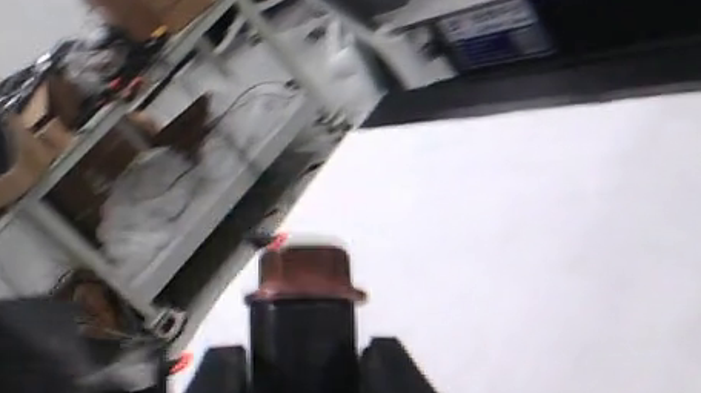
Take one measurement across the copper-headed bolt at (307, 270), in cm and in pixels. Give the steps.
True size ≈ 1.5 cm
Edges: (258, 268), (350, 272)
Size in pixels = √((350 - 258)² + (272 - 268)²) = 92 px
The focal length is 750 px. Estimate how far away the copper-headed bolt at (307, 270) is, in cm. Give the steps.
Distance from the camera = focal length · true size / size in pixels = 750 · 1.5 / 92 = 12.2 cm
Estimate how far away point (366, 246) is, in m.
0.666
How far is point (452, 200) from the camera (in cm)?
63.6
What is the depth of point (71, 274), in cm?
213.2
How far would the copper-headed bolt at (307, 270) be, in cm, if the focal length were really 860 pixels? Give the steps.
Distance from the camera = focal length · true size / size in pixels = 860 · 1.5 / 92 = 14.0 cm
